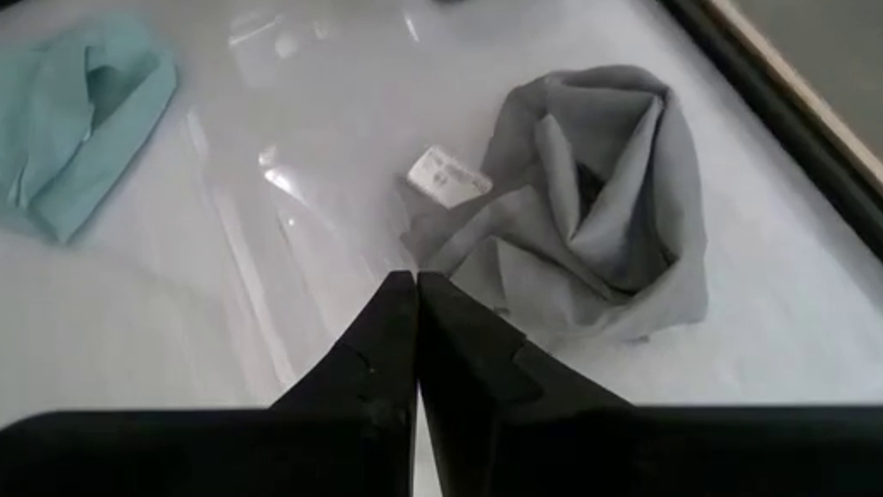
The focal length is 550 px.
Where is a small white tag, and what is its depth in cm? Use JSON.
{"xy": [453, 183], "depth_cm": 36.8}
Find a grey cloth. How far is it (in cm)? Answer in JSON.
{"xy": [574, 248], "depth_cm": 28.0}
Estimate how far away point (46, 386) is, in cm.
37.0
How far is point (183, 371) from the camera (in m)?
0.360
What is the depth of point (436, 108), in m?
0.406
